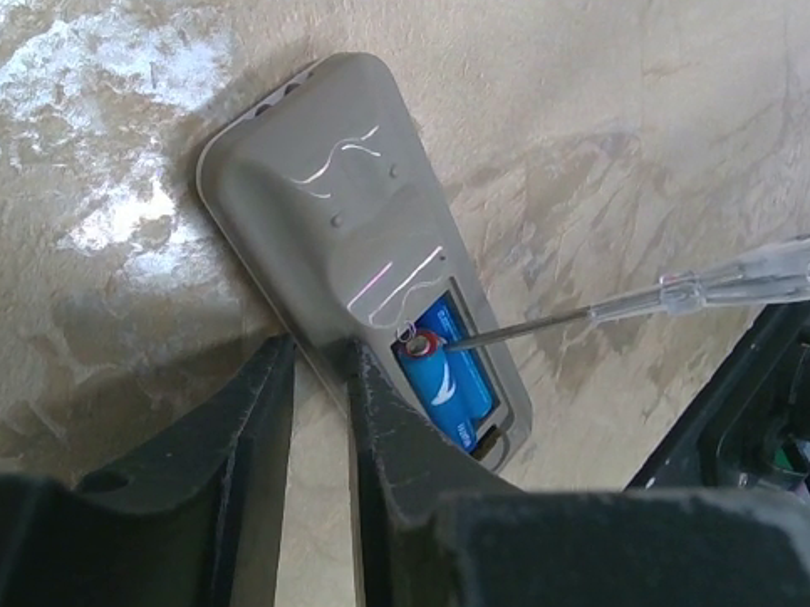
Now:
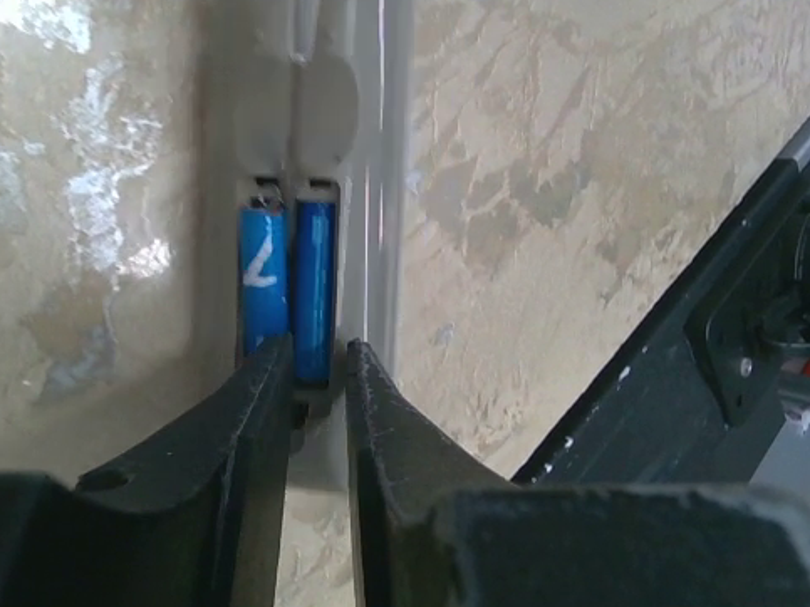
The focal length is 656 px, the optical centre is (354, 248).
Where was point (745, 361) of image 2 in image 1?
[743, 475]
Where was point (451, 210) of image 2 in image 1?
[555, 340]
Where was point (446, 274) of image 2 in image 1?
[541, 399]
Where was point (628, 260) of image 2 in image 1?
[667, 381]
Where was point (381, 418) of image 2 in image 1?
on the gripper
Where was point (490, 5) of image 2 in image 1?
[615, 156]
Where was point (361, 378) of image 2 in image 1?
on the gripper
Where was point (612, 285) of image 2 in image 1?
[653, 404]
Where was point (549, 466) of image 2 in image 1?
hidden
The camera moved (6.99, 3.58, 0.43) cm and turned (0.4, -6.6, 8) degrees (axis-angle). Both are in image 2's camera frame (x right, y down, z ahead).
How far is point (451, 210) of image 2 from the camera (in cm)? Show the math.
Match in image 1: (555, 340)
Lens distortion: small
Without the rotation = (555, 340) rotated by (-0.4, 6.6, -8) degrees = (653, 313)
Parallax in x = 653 - 451 = 202 px
Pixels from centre = 653 - 354 = 299 px
Depth = (focal length × move right - pixels from centre × move ahead) / parallax = (656 × 6.99 - 299 × 0.43) / 202 = (4585.44 - 128.57) / 202 = 4456.87 / 202 = 22.1 cm
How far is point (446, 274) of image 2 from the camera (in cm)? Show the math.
Match in image 1: (541, 399)
Lens distortion: small
Without the rotation = (541, 399) rotated by (-0.4, 6.6, -8) degrees = (647, 376)
Parallax in x = 647 - 446 = 201 px
Pixels from centre = 647 - 354 = 293 px
Depth = (focal length × move right - pixels from centre × move ahead) / parallax = (656 × 6.99 - 293 × 0.43) / 201 = (4585.44 - 125.99) / 201 = 4459.45 / 201 = 22.2 cm
